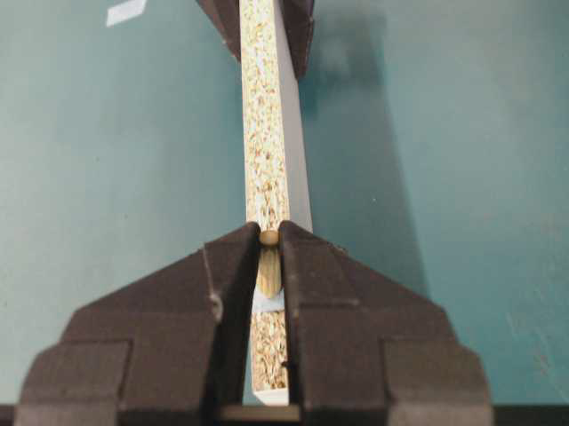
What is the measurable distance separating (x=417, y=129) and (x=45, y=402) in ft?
0.727

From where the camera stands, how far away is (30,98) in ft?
1.074

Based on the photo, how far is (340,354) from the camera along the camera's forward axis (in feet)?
0.261

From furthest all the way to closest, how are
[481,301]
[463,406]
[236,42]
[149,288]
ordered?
[236,42], [481,301], [149,288], [463,406]

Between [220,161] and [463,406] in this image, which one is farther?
[220,161]

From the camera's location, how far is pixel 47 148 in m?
0.306

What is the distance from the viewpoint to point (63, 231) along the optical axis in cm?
27.8

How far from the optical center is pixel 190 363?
82mm

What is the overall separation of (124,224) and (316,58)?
0.426 feet

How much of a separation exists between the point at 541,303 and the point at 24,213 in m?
0.240

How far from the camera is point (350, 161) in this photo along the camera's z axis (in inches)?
10.46

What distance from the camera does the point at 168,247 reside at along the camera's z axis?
10.34 inches

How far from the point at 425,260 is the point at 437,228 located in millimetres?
16

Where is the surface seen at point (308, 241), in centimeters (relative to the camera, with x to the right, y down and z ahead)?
(0.6, 0.5, 13.1)

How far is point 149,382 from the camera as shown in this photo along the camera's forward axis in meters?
0.079

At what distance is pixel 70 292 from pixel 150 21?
0.170 metres

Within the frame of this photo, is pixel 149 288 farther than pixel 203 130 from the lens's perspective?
No

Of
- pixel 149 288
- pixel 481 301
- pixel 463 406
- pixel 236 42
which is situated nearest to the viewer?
pixel 463 406

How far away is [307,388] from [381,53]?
24.4 centimetres

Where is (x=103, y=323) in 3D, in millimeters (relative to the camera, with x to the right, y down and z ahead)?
(-27, 16, 89)

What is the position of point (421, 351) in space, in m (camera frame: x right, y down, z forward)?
(0.019, 0.018, 0.079)

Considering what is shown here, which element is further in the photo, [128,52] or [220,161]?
[128,52]

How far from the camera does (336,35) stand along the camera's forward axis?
30.5 cm
